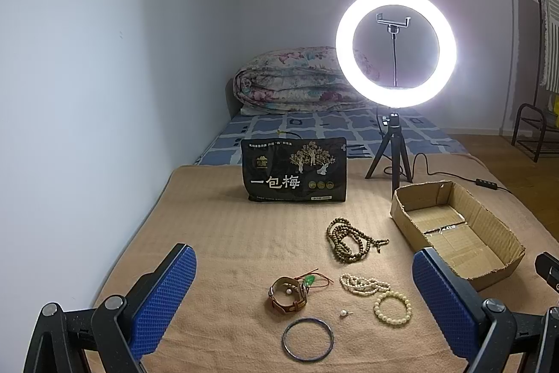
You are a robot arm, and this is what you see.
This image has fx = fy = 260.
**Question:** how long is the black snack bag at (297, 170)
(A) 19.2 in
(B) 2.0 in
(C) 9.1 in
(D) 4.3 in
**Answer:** (C)

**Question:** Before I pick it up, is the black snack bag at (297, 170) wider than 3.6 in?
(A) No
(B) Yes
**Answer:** (B)

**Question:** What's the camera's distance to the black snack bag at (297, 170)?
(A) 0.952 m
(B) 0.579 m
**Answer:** (B)

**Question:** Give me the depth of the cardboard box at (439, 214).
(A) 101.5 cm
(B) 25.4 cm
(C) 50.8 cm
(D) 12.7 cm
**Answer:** (C)

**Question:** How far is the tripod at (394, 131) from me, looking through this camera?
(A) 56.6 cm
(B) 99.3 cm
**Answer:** (A)

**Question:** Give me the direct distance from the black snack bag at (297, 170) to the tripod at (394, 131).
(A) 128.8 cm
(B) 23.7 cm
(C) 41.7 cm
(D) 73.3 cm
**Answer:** (B)

